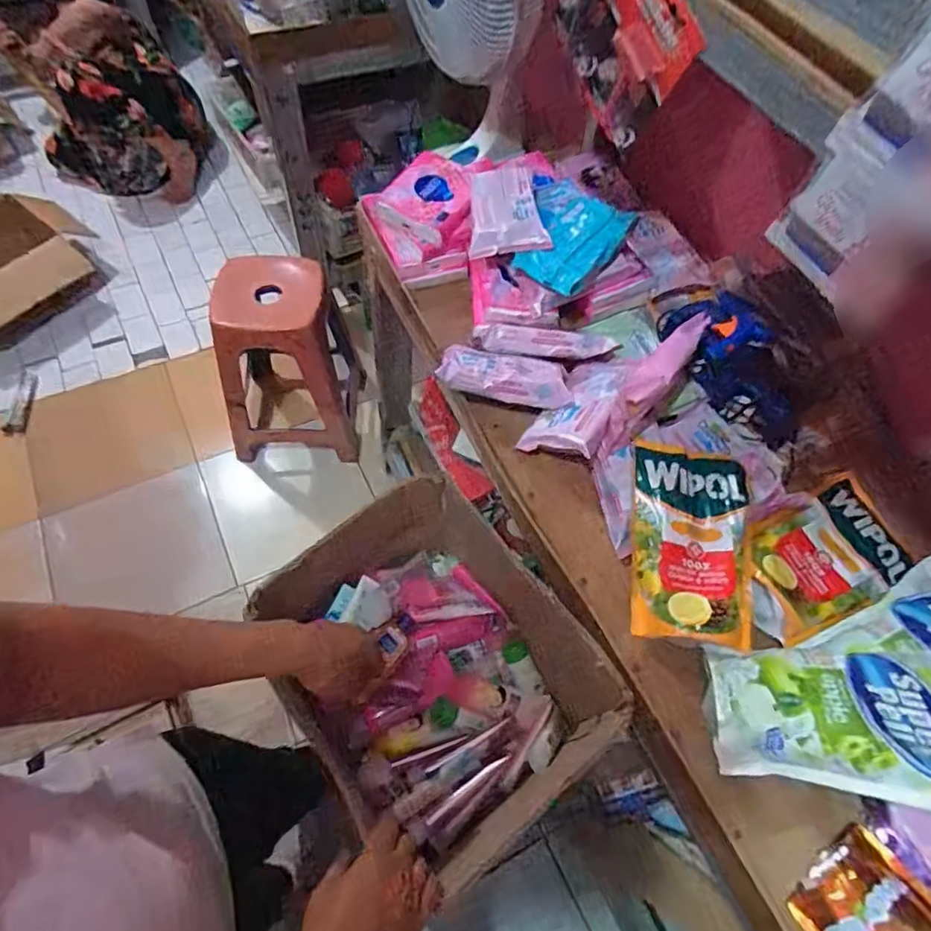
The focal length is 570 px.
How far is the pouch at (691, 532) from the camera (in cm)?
62.9
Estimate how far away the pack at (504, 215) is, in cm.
78.9
